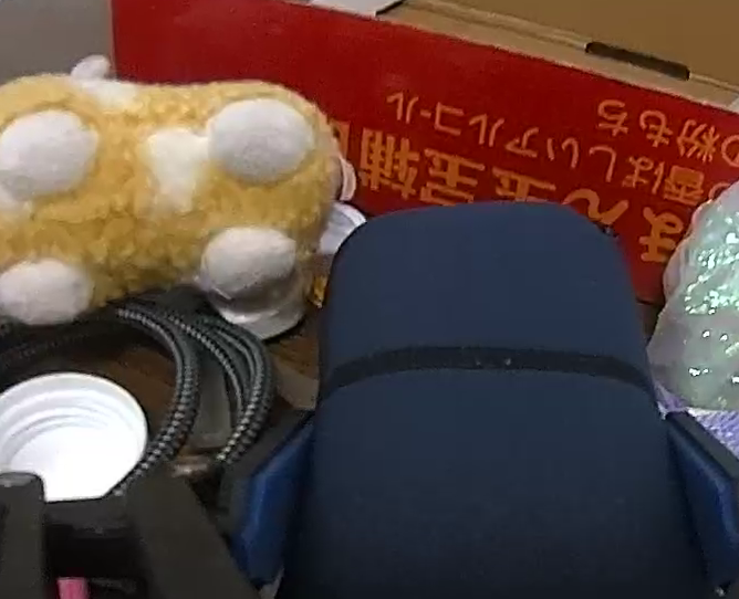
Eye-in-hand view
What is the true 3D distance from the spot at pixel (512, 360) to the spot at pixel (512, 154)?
roughly 128 mm
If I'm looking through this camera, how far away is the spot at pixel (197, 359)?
184 mm.
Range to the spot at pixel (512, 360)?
Depth: 119 mm.
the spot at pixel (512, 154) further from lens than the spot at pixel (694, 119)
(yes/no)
yes
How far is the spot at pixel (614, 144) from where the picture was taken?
It's about 218 mm away.
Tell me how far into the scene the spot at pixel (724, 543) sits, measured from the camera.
Its depth is about 91 mm.
